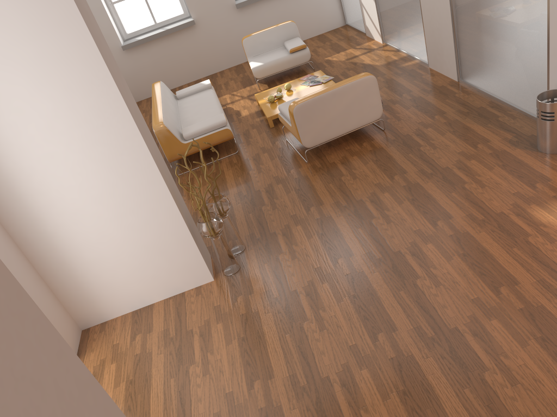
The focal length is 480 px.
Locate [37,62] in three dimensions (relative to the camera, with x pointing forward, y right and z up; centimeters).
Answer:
(283, -141, 86)

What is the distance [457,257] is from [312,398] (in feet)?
4.51

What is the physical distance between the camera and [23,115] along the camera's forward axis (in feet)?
9.70

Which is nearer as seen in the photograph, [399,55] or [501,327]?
[501,327]

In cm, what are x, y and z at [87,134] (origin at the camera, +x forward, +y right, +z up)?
(309, -122, 48)

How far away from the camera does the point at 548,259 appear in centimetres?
302

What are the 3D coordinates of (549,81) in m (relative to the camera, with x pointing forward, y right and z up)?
(3.98, 2.24, 1.05)

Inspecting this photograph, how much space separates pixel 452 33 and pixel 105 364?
4.70m

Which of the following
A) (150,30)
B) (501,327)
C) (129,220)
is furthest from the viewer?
(150,30)

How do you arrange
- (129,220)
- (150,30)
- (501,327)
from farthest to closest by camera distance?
(150,30), (129,220), (501,327)

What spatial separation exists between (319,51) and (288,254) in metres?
5.23

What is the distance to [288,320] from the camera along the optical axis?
326cm

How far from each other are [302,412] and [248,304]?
3.31ft

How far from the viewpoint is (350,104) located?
15.7 feet

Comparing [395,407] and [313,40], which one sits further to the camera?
[313,40]

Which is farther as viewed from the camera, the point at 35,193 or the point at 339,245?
the point at 339,245

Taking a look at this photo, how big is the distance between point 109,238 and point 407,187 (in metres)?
2.44

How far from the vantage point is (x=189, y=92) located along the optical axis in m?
6.95

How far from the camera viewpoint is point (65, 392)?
1.15 meters

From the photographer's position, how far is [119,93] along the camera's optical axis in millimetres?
3005

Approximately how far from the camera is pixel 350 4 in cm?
831

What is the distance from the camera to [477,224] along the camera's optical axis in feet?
11.4

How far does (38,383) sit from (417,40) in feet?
20.4
